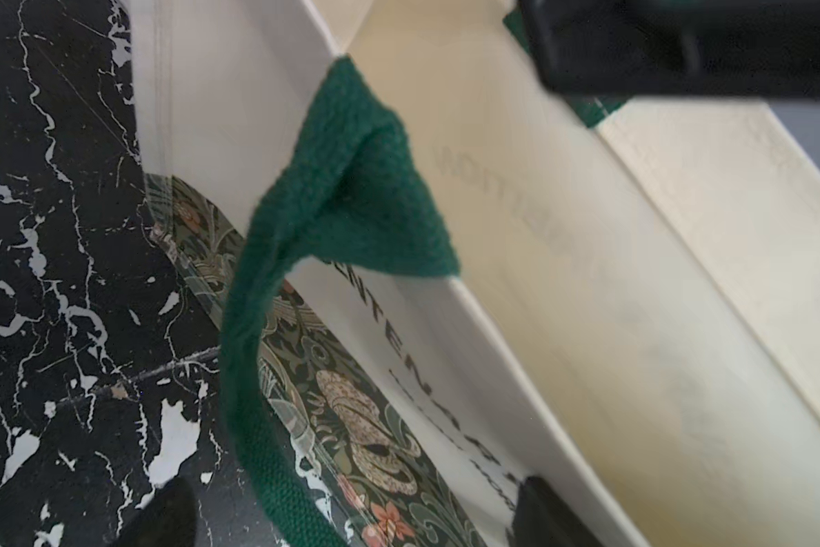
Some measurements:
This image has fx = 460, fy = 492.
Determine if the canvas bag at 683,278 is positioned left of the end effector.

Nope

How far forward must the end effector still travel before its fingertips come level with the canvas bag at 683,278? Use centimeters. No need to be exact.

Roughly 7 cm ahead of the tips.

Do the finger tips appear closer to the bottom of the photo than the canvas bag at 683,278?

Yep.

